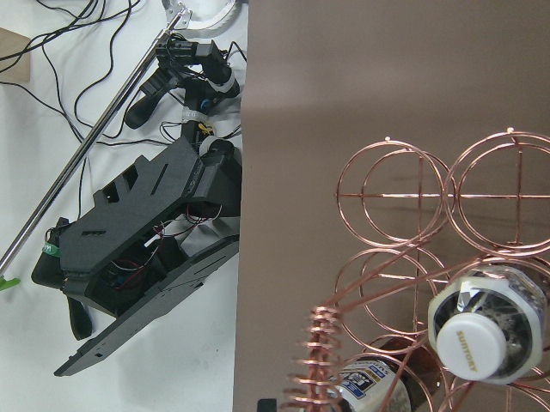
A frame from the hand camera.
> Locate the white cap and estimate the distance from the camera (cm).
(474, 337), 22.7 cm
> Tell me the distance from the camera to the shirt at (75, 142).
not in the image
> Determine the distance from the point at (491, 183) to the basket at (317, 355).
27.2 cm
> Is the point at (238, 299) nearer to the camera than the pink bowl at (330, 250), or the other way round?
can't see any pink bowl
